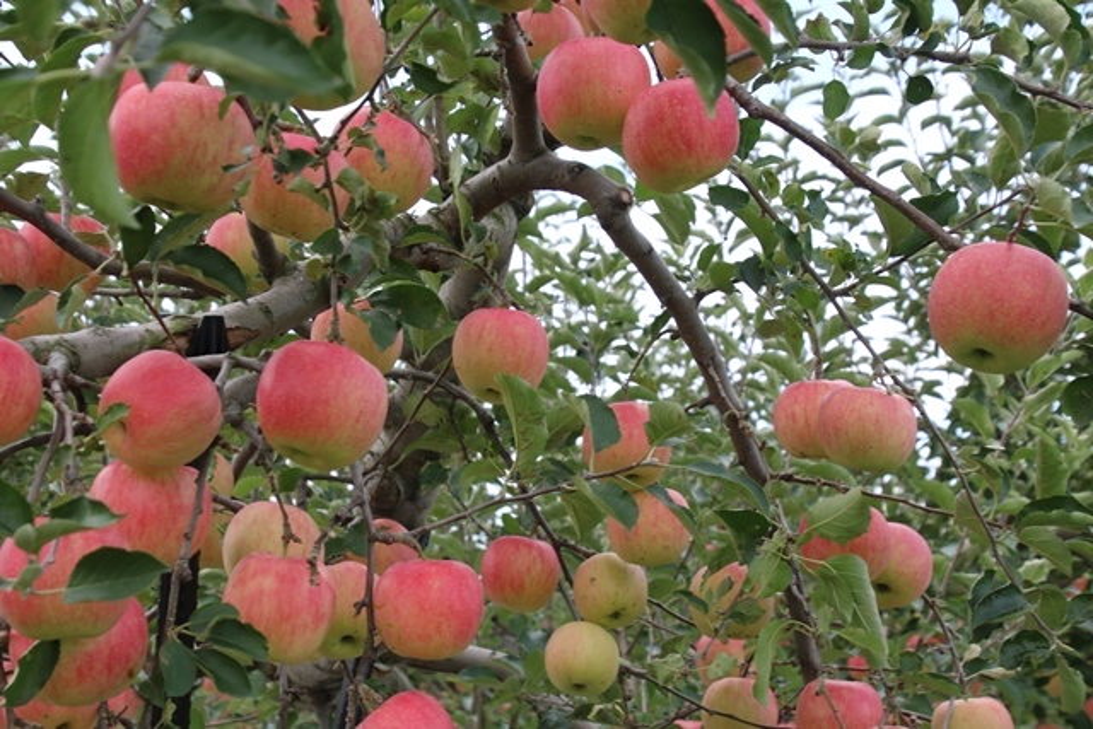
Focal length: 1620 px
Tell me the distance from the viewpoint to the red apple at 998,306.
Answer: 115.8 cm.
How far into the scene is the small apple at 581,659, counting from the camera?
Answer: 137.6 cm.
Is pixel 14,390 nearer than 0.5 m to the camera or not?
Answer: No.
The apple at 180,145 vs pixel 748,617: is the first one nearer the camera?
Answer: Yes.
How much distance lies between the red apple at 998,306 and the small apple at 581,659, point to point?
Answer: 46.8 cm.
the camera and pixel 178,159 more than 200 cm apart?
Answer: No.
